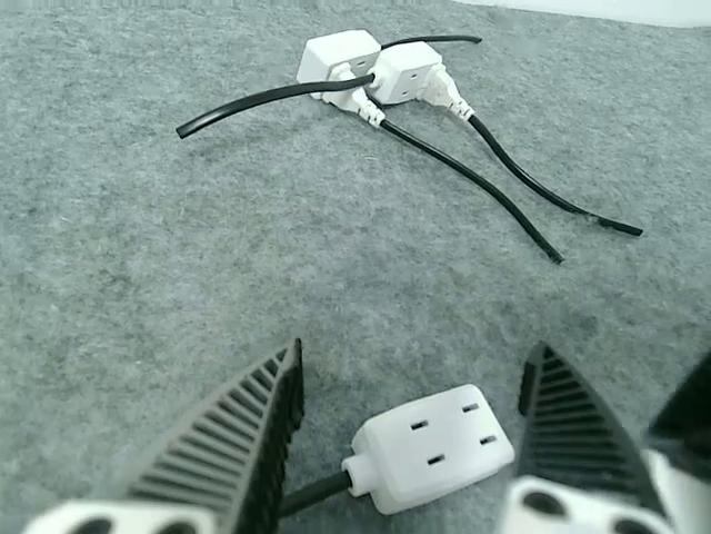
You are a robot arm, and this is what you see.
At its longest, the white outlet socket measures roughly six centimetres.
In camera coordinates, the white outlet socket has a depth of seventeen centimetres.
